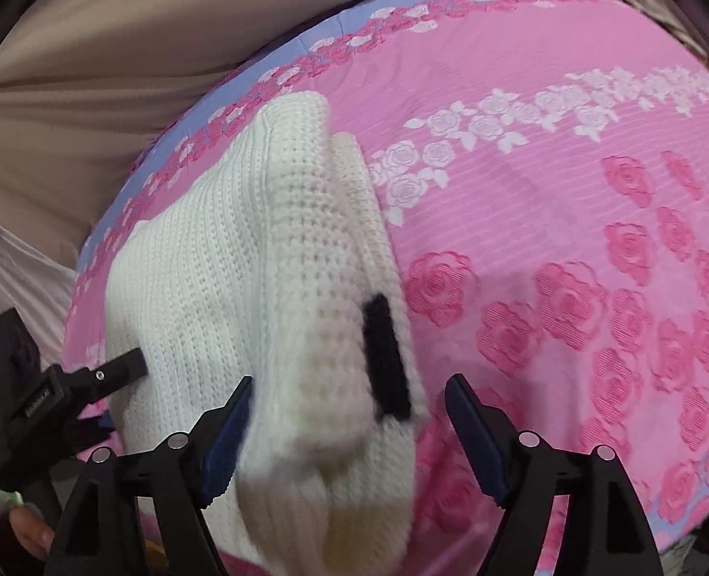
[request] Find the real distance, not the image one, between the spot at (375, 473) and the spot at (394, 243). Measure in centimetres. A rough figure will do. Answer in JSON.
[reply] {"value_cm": 11}
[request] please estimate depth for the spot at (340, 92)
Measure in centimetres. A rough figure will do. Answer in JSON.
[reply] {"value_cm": 24}
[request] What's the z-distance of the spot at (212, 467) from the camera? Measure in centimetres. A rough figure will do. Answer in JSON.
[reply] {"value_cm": 6}
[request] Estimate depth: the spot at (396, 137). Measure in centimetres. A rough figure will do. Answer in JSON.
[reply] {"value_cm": 18}
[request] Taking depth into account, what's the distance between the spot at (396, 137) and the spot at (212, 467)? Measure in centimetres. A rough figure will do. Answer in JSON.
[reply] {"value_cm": 20}
